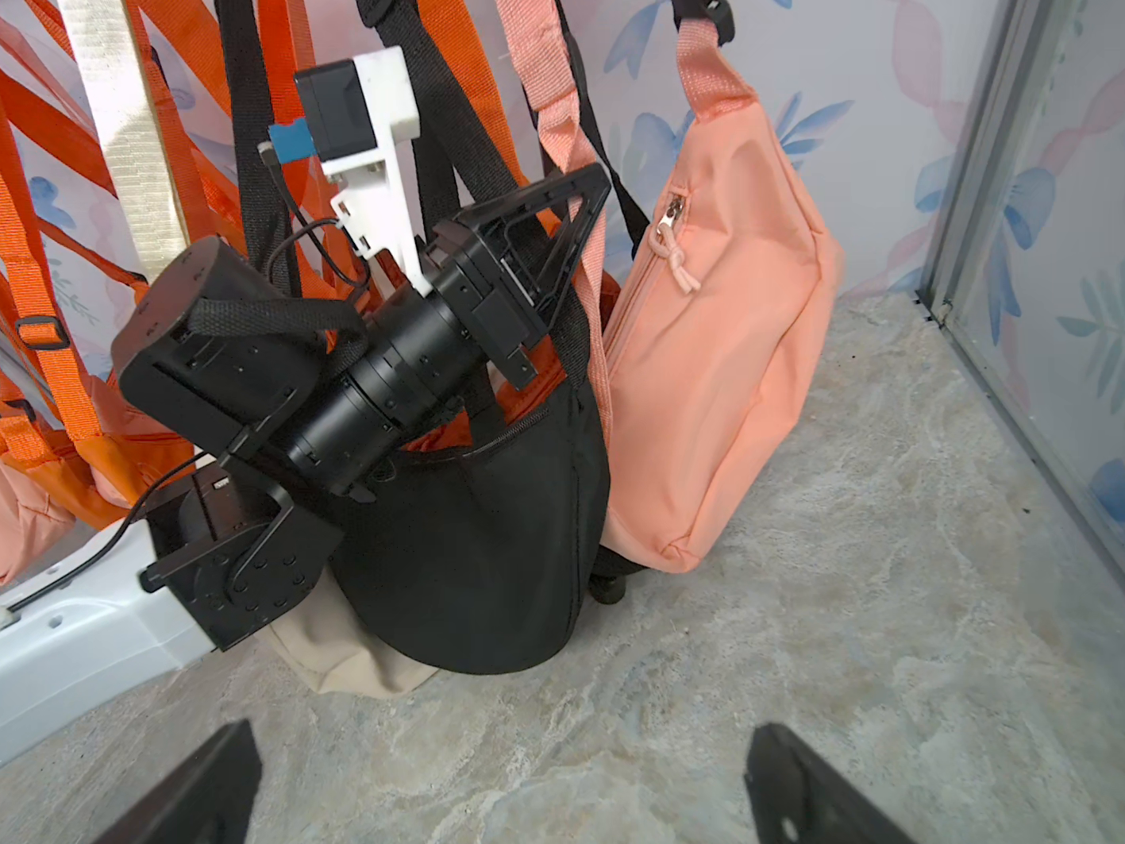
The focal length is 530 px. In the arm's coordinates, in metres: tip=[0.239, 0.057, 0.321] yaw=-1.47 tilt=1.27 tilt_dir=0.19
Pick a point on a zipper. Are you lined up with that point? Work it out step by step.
Zipper: pixel (659, 253)
Going straight down, the gripper lands: below the image
Offset right in the image ≈ 0.074 m
Offset up in the image ≈ 0.295 m
Image right, in the arm's axes = (cos(yaw), sin(yaw)) = (cos(-1.47), sin(-1.47)) = (0.101, -0.995)
Image up, in the arm's axes = (-sin(yaw), cos(yaw)) = (0.995, 0.101)
Move = offset right · image right + offset up · image up = 0.074 · (0.101, -0.995) + 0.295 · (0.995, 0.101) = (0.301, -0.044) m
New position = tip + move = (0.239, 0.057) + (0.301, -0.044) = (0.540, 0.013) m
Length of the move = √(0.301² + (-0.044)²) = 0.304 m
Lined up (within 0.02 m)? 0.304 ≥ 0.02, so no
